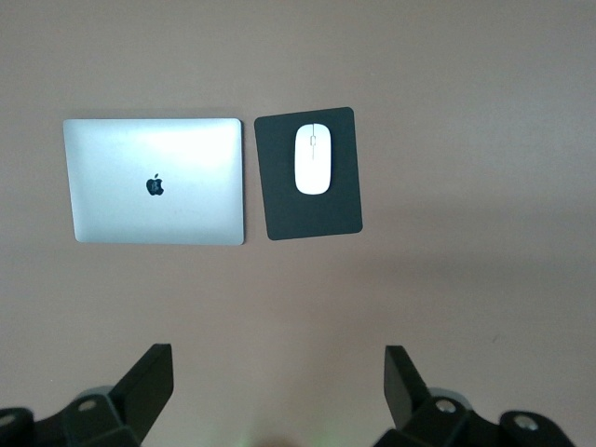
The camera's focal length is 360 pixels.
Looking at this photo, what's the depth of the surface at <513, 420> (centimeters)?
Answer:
9.8 cm.
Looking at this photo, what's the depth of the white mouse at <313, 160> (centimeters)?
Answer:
58.3 cm.
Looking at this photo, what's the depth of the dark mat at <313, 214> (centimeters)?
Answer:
62.0 cm.
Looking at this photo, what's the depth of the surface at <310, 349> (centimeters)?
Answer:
66.3 cm.
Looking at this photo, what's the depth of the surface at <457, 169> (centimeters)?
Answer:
59.5 cm.
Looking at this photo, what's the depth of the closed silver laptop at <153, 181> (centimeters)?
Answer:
61.2 cm.
